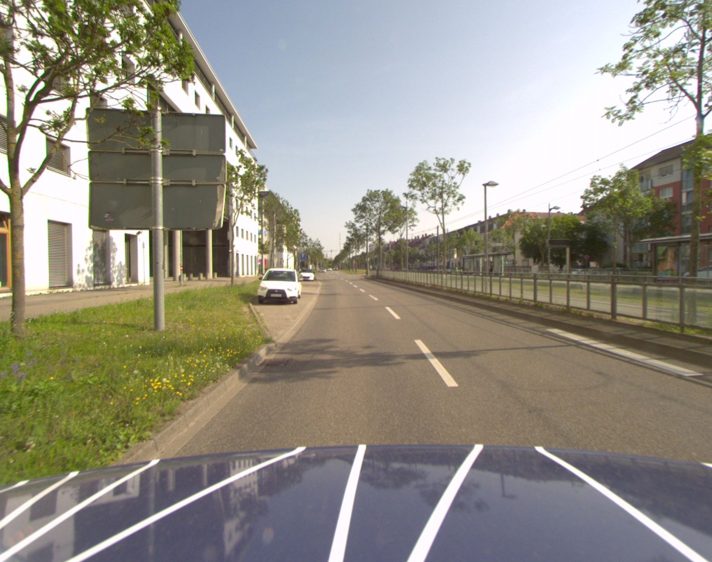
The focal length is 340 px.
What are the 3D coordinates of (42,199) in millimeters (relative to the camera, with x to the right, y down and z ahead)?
(-12761, -3333, 14253)

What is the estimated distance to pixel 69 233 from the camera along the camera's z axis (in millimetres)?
15849

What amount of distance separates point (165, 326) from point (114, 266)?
13.7 meters

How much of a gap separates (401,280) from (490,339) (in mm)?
21413

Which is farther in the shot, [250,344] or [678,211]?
[678,211]

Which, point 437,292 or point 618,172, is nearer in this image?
point 437,292

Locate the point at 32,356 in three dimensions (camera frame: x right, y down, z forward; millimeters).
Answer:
(-4791, 1121, 5243)

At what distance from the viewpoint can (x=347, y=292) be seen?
75.1 feet

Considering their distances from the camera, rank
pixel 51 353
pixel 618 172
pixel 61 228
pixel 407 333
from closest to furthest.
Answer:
1. pixel 51 353
2. pixel 407 333
3. pixel 61 228
4. pixel 618 172

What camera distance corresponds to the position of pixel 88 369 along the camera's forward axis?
16.6 ft

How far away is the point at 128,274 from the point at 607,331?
23791 millimetres

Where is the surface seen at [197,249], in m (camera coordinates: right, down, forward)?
(-19.99, -4.03, 43.95)

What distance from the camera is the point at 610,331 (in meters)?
7.01

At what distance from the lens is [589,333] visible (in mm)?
7135

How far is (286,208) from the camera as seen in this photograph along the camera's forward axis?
97.8 ft

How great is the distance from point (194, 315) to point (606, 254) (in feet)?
220

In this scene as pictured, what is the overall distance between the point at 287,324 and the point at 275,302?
3.88 metres

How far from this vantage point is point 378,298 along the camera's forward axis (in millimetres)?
17466

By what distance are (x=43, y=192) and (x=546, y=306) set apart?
1922cm

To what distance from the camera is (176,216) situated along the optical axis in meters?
7.40

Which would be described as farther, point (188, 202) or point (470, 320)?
point (470, 320)

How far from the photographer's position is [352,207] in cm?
4288

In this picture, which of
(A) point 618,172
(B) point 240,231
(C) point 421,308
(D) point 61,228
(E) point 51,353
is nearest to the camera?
(E) point 51,353
